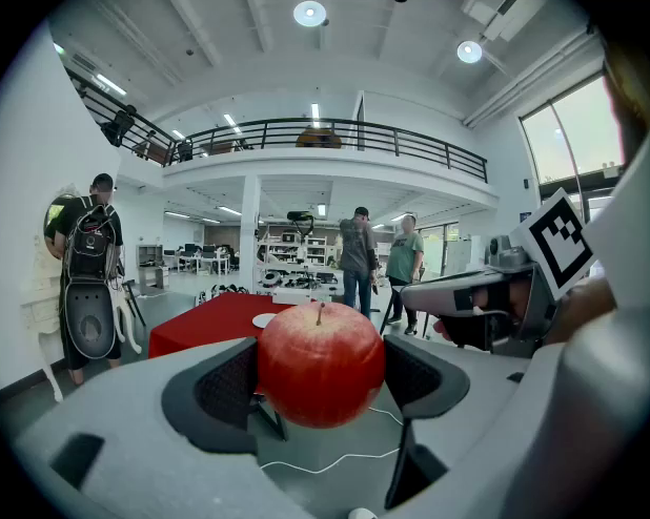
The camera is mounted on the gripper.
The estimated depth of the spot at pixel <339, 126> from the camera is 3010 mm.
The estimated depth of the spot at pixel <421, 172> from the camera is 2542 mm.
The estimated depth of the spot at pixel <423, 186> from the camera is 2573 mm.
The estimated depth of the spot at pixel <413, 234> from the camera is 2244 mm.
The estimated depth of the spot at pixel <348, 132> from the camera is 2806 mm.
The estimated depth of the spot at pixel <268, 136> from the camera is 2586 mm.
